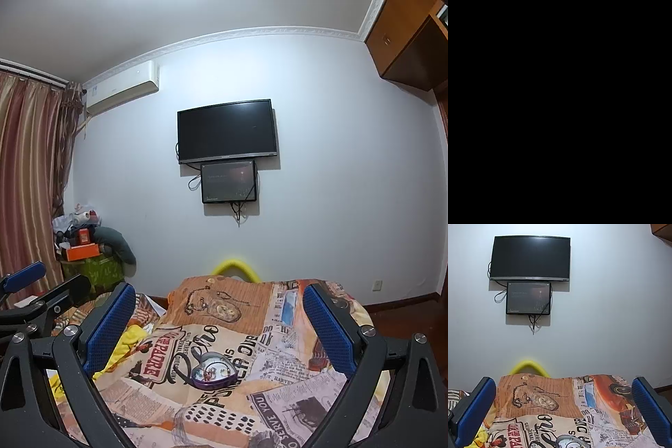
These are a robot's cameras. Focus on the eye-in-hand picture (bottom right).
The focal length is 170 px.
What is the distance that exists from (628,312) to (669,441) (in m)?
1.760

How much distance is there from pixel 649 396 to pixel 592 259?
5.524 ft

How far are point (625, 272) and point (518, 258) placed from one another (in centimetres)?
110.4

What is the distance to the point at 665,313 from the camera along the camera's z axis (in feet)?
5.706

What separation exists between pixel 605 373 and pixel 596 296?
0.810 m

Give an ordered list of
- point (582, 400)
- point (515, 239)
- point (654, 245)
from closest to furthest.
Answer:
point (582, 400) < point (515, 239) < point (654, 245)

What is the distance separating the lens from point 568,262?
4.717ft

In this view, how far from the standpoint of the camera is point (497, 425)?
0.552 meters

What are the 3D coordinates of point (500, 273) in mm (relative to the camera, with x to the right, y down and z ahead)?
(-543, -555, 1362)

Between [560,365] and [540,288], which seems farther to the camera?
[560,365]

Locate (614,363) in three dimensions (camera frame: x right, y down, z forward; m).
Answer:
(0.589, 0.300, 1.717)

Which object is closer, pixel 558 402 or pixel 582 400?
pixel 558 402

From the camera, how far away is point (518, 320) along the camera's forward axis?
1.523 meters

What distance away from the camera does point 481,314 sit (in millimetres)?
1463

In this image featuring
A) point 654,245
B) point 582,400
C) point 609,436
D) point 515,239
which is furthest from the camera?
point 654,245

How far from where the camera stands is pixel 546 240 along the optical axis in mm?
1380

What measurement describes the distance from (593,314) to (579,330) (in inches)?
8.27

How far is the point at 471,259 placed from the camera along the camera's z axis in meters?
1.375

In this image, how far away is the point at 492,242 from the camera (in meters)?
1.380

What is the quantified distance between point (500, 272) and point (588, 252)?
88.5 centimetres

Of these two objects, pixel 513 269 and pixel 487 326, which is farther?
pixel 487 326

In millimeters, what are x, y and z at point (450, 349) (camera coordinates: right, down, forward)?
(-1136, 144, 1452)

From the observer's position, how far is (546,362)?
1.608 metres
